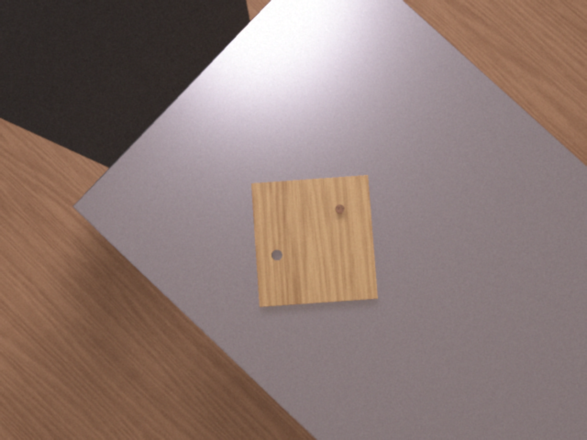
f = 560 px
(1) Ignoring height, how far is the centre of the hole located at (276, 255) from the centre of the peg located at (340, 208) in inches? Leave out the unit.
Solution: 4
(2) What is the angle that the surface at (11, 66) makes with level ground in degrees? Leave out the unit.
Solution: 90
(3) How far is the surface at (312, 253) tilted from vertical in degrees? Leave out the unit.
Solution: 90
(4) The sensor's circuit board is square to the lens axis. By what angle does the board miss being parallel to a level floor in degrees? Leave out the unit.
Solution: 3
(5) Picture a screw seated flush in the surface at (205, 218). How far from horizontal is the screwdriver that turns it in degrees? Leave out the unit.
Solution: 90
